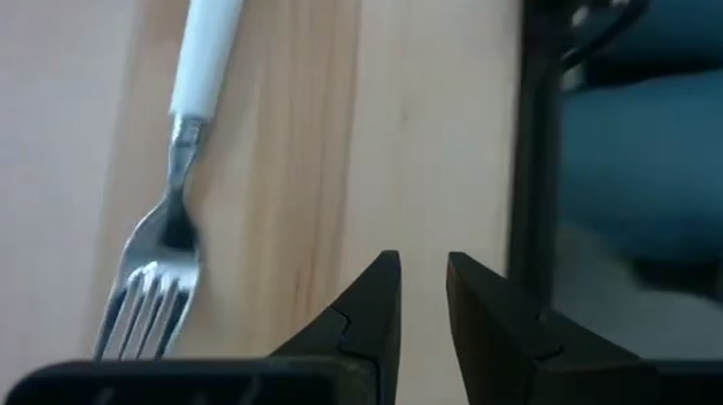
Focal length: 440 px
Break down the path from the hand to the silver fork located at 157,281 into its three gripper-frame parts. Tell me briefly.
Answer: The fingertips need to go 8.4 centimeters left, 1.9 centimeters down and 2.4 centimeters forward.
